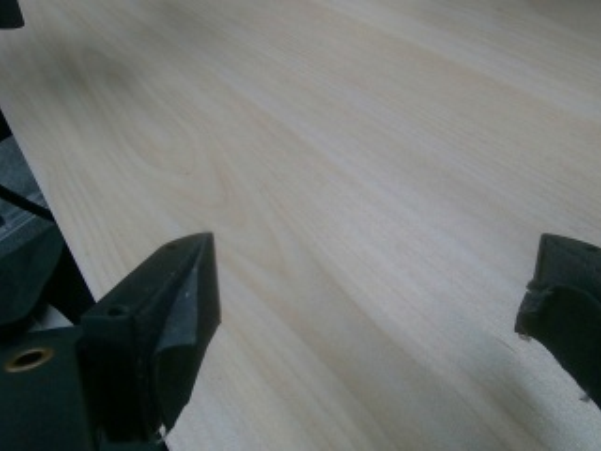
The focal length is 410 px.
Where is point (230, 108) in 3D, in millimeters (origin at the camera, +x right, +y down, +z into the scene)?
(-36, -61, 216)

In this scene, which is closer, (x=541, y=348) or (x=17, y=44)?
(x=541, y=348)

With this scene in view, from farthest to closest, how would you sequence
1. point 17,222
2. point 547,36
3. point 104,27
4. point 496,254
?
point 17,222 > point 104,27 > point 547,36 > point 496,254

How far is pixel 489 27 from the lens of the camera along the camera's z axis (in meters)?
0.198

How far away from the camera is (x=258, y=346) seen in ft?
0.453

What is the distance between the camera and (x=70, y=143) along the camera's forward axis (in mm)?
235

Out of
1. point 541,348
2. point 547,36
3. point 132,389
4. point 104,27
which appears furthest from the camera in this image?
point 104,27

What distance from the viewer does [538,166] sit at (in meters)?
0.146

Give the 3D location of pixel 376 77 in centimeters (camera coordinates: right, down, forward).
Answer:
(3.8, -7.3, 19.9)

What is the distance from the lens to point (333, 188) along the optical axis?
0.167m

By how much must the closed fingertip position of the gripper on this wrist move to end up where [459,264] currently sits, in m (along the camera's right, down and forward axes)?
(0.035, 0.007, 0.022)

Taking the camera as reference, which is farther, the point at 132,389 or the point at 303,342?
the point at 303,342

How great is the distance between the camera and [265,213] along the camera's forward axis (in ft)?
0.556

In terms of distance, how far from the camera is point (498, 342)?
11.7 cm

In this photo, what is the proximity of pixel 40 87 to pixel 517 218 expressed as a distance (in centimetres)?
29.8

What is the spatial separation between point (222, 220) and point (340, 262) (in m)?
0.056

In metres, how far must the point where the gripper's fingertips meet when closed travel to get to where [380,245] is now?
0.037

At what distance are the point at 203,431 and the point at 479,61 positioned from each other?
0.626 ft

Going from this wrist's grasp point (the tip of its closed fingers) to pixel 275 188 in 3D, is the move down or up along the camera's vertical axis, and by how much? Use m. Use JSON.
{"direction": "up", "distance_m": 0.022}

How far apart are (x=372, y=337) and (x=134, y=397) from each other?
8.0 cm

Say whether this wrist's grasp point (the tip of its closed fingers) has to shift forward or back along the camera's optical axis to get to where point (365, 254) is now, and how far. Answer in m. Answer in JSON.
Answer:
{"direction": "forward", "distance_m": 0.035}

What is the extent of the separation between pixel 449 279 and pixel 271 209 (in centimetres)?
7.6

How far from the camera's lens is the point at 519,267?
0.127 metres

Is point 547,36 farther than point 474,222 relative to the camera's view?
Yes

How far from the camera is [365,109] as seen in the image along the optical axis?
0.617 feet

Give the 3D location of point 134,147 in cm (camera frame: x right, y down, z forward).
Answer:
(-8.5, -4.0, 21.8)

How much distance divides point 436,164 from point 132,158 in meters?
0.149
